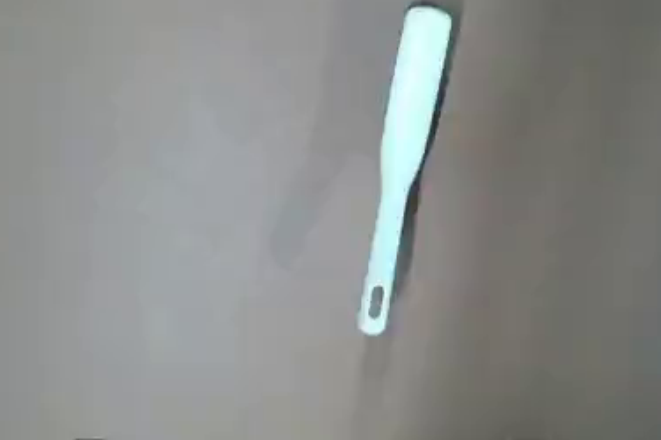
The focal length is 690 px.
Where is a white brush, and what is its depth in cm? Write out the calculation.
Position in the image: (427, 29)
Endpoints: (366, 334), (431, 8)
Apparent size = sqrt((431 - 366)^2 + (334 - 8)^2) = 332 px
Actual size ≈ 27.5 cm
Depth = focal length * actual size / apparent size = 690 * 27.5 / 332 = 57.2 cm
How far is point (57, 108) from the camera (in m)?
0.626
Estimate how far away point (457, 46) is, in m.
0.607
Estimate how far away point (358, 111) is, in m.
0.621
